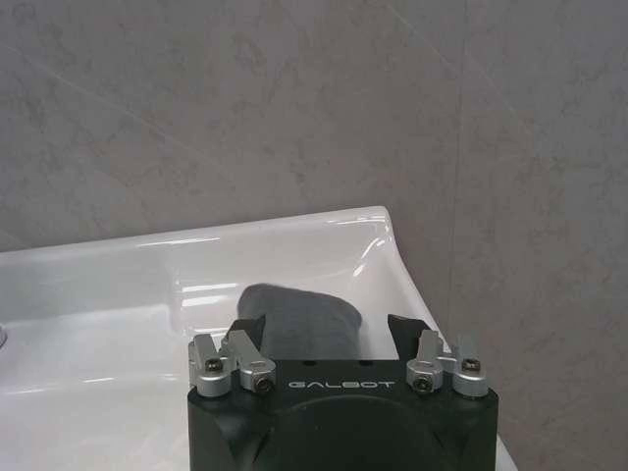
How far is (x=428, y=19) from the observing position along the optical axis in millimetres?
326

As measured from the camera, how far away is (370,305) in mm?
327

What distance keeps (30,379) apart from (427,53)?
0.444 m

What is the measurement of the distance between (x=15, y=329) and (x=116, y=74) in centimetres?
26.9

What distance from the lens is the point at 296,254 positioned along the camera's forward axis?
0.371 meters

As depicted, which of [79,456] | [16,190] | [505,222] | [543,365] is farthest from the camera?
[543,365]

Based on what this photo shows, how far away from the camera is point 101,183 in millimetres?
366

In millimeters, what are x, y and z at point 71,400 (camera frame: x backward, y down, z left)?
(-315, 135, 197)

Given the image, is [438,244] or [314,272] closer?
[314,272]

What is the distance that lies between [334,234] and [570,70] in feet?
0.874

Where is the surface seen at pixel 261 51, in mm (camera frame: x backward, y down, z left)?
(-327, -160, 41)

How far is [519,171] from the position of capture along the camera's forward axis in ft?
1.290

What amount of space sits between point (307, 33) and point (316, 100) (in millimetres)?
55

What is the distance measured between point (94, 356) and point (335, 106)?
313 mm

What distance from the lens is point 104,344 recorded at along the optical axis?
35.3cm

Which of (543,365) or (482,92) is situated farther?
(543,365)

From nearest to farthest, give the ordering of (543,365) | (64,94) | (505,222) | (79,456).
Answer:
(79,456), (64,94), (505,222), (543,365)

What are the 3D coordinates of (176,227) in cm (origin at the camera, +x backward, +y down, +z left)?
(-39.1, -1.1, 13.6)

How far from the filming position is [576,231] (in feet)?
1.409

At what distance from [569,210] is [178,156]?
0.415 m

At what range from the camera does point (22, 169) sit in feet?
1.162

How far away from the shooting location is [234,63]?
12.96 inches

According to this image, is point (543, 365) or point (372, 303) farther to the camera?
point (543, 365)
